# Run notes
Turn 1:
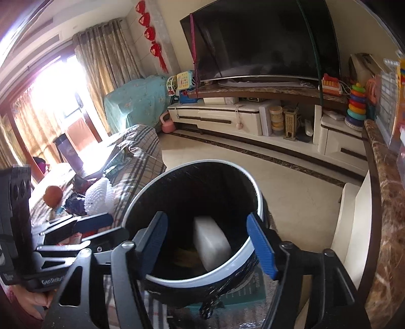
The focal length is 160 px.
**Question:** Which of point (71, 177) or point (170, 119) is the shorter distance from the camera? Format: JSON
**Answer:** {"value": "point (71, 177)"}

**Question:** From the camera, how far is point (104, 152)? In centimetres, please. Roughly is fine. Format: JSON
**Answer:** {"value_cm": 50}

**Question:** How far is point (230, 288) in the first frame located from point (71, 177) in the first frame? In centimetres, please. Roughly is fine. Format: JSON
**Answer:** {"value_cm": 72}

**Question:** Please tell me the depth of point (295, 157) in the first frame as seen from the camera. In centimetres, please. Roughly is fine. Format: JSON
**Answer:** {"value_cm": 92}

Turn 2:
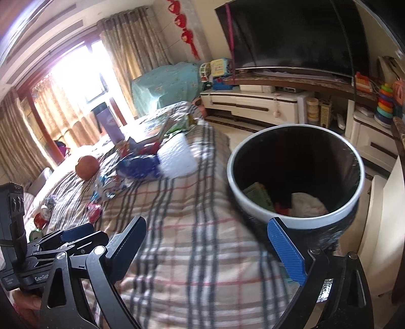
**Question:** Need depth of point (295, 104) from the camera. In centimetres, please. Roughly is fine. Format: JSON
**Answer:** {"value_cm": 84}

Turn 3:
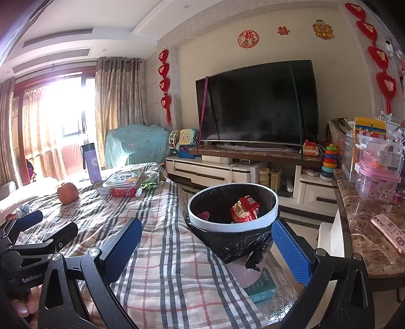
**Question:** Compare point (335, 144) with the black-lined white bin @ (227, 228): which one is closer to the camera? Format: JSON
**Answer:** {"value": "black-lined white bin @ (227, 228)"}

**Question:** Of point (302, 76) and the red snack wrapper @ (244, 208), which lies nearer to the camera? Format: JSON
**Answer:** {"value": "red snack wrapper @ (244, 208)"}

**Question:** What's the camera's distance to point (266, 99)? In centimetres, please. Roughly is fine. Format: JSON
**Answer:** {"value_cm": 111}

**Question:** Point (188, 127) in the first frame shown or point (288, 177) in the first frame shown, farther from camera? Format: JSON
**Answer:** {"value": "point (188, 127) in the first frame shown"}

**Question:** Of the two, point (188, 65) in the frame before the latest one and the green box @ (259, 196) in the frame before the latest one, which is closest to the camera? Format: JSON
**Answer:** {"value": "green box @ (259, 196) in the frame before the latest one"}

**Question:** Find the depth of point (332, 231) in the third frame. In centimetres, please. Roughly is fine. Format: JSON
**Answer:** {"value_cm": 58}

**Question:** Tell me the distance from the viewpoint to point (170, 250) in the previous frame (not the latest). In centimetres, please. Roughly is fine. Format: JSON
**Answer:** {"value_cm": 17}

